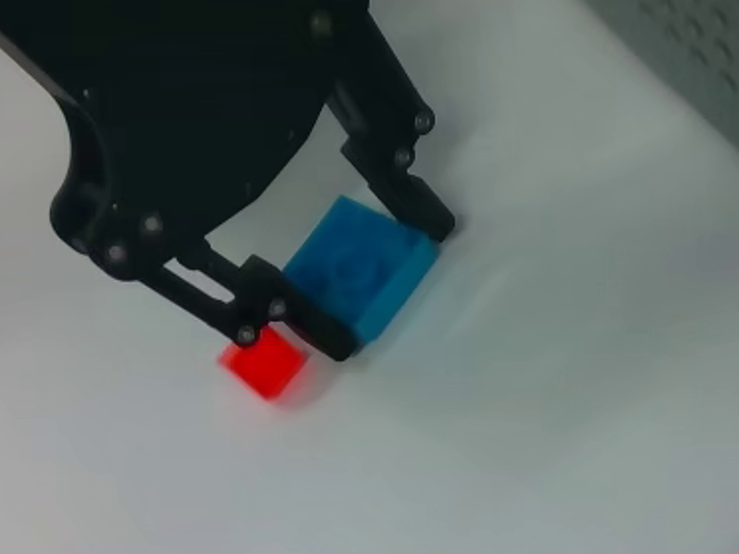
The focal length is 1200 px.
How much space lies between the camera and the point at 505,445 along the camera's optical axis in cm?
29.2

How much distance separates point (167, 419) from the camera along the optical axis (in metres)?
0.334

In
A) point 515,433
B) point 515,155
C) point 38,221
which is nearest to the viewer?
point 515,433

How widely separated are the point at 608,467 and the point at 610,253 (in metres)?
0.059

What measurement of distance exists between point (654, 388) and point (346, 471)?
8.0 cm

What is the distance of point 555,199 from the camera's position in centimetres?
32.3

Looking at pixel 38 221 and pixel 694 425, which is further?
pixel 38 221

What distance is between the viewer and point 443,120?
35.2cm

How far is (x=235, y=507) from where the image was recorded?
31.2cm

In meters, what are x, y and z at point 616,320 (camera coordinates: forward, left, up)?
(0.298, -0.062, -0.011)

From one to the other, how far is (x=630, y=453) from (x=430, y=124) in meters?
0.094

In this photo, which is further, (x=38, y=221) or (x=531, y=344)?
(x=38, y=221)

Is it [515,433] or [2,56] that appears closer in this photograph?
[515,433]

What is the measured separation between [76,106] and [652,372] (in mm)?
146

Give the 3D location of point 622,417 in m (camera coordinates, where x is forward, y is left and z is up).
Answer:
(0.284, -0.061, -0.034)

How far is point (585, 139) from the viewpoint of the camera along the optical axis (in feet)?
1.081

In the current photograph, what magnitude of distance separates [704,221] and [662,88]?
0.145 ft

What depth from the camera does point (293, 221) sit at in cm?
35.4

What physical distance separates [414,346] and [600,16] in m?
0.106

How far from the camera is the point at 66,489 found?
335mm

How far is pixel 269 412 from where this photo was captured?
0.323 metres

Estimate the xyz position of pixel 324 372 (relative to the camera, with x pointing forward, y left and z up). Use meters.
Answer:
(0.323, 0.012, -0.026)

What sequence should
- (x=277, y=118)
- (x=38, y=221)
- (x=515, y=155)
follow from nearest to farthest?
(x=277, y=118)
(x=515, y=155)
(x=38, y=221)
